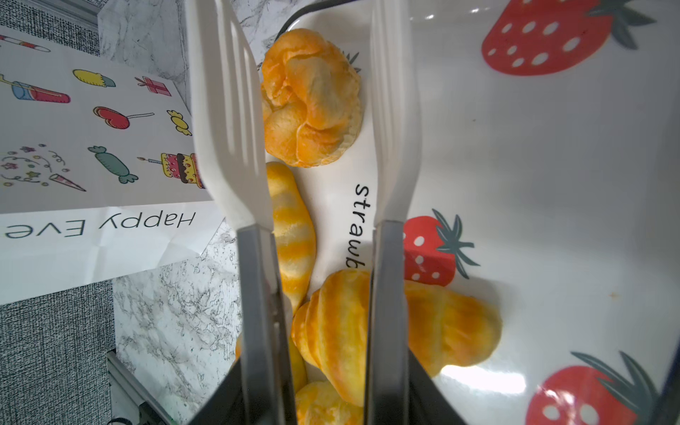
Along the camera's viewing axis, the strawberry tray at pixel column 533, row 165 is one hundred twenty-nine millimetres out.
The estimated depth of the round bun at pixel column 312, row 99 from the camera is one hundred forty-seven millimetres.
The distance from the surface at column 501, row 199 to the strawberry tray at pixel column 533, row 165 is twenty-two millimetres.
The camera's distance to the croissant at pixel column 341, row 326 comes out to one hundred forty-seven millimetres.
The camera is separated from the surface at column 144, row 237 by two hundred twenty-nine millimetres.
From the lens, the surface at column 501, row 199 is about one hundred thirty-seven millimetres away.
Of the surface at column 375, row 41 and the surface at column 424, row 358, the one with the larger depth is the surface at column 424, row 358.
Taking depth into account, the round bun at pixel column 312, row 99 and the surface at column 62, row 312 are seven hundred forty-five millimetres apart.
